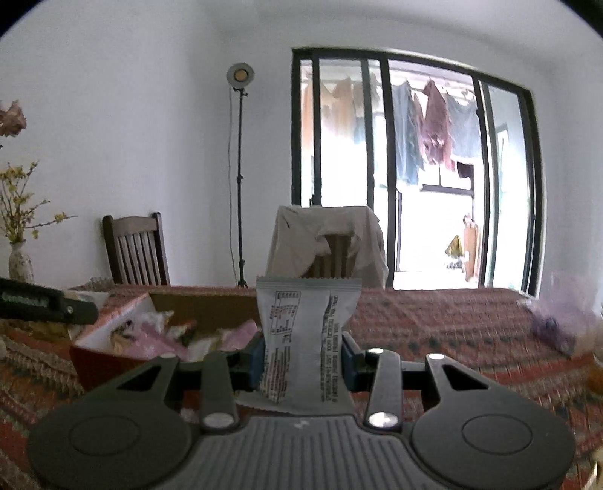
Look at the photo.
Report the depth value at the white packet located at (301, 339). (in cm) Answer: 12.5 centimeters
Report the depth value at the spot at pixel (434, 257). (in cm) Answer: 357.6 centimeters
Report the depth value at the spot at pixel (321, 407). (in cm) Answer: 10.9 centimeters
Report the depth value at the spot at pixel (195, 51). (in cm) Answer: 133.0 centimeters
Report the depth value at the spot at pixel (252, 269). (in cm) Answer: 202.8 centimeters
